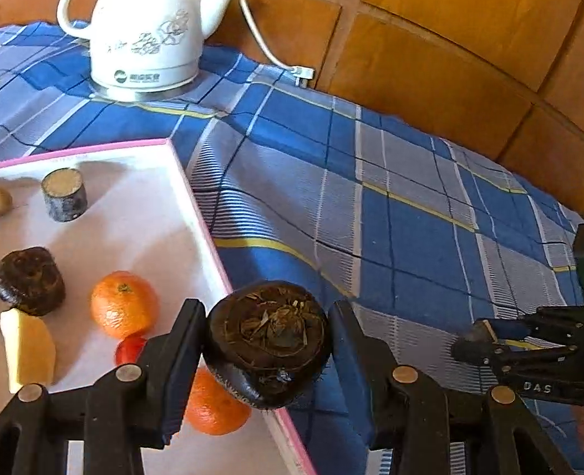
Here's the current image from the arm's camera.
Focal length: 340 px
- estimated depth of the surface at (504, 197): 48.6cm
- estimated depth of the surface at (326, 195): 34.0cm
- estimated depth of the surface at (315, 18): 44.9cm
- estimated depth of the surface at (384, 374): 7.7cm
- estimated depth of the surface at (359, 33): 45.9cm
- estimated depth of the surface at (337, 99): 50.4cm
